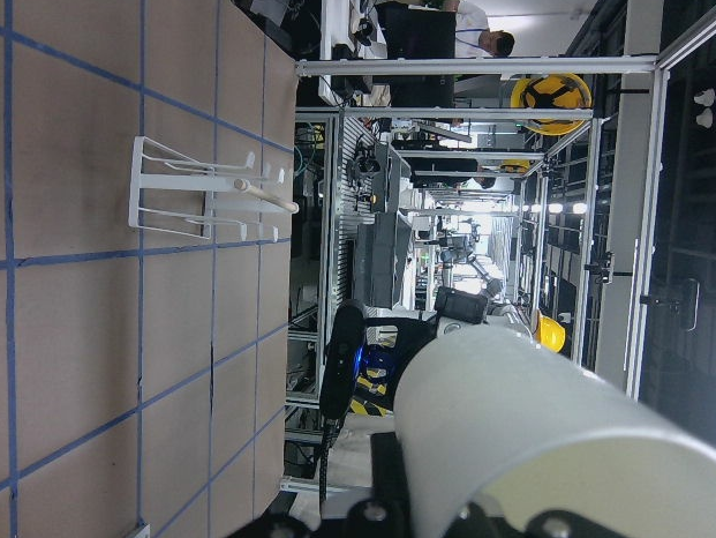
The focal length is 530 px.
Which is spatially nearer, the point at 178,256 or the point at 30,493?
the point at 30,493

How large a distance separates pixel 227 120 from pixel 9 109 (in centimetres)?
52.9

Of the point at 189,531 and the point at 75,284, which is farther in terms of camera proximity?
the point at 189,531

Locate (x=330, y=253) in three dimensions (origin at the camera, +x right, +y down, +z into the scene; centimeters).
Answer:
(-10.9, -6.1, 211.3)

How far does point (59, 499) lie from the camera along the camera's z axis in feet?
2.167

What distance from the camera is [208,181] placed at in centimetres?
74.3

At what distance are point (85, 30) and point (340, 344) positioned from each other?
54.7cm

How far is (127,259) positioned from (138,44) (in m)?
0.308

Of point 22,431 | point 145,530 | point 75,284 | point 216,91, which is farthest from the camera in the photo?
point 216,91

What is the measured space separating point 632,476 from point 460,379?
56 mm

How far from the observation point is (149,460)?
0.855 m

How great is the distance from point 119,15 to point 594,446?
79.1 cm

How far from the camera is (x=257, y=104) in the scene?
3.961 ft

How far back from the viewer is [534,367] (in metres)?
0.142

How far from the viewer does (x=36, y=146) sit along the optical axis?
59.4cm

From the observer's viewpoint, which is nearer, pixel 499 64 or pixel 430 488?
pixel 430 488

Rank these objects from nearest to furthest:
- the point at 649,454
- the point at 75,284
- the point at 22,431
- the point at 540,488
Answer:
the point at 649,454, the point at 540,488, the point at 22,431, the point at 75,284

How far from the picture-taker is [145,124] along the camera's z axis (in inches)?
31.28

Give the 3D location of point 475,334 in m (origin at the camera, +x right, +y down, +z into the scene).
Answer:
(0.039, 0.022, 0.179)

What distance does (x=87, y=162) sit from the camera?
677 millimetres

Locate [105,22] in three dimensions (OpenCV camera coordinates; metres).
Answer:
(-0.327, -0.319, 0.694)

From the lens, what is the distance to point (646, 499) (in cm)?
14.5
